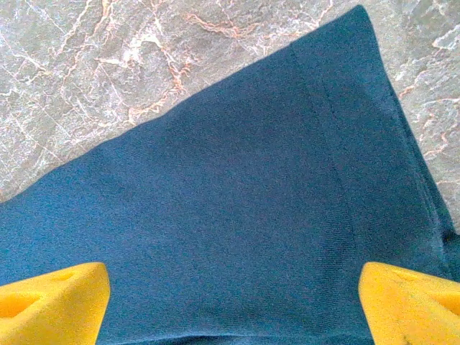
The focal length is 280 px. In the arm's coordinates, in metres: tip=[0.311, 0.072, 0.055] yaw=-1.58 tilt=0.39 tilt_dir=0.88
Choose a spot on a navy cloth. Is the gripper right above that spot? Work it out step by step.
Navy cloth: at (235, 215)
Going straight down, the gripper lands at: (259, 229)
Error right in the image ≈ -0.012 m
Error up in the image ≈ 0.005 m
Image right, in the arm's axes = (cos(yaw), sin(yaw)) = (cos(-1.58), sin(-1.58)) = (-0.009, -1.000)
Image up, in the arm's axes = (-sin(yaw), cos(yaw)) = (1.000, -0.009)
Move = error right × image right + error up × image up = -0.012 × (-0.009, -1.000) + 0.005 × (1.000, -0.009) = (0.005, 0.012) m
Goal = tip + move = (0.311, 0.072) + (0.005, 0.012) = (0.316, 0.084) m
Distance to move = √(0.005² + 0.012²) = 0.013 m
Lined up (within 0.02 m)? 0.013 < 0.02, so yes
